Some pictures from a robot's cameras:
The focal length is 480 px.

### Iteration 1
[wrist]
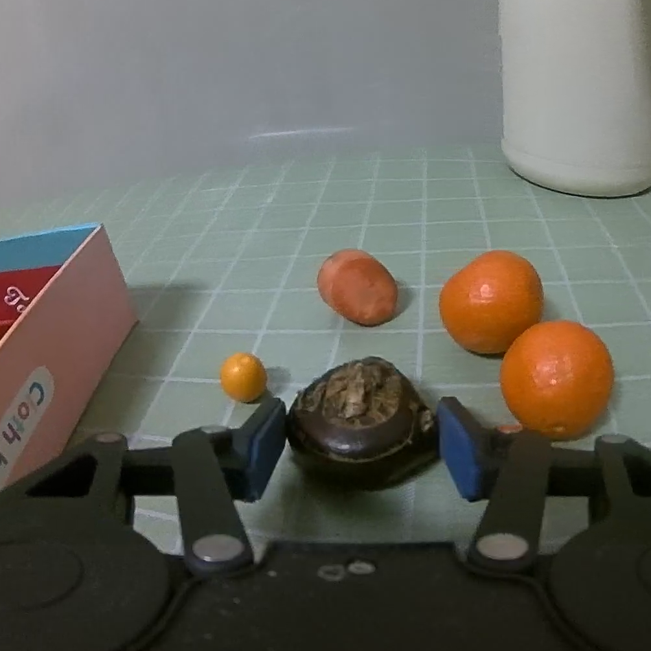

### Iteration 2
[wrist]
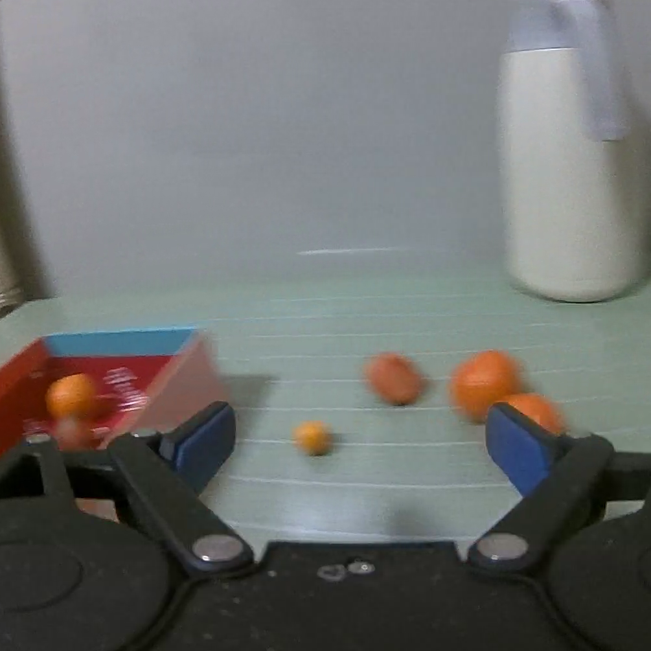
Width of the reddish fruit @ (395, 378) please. 38 millimetres
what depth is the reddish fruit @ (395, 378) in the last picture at 291 millimetres
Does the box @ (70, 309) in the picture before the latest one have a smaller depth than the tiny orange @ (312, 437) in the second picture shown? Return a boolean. true
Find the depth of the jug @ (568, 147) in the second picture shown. 329 millimetres
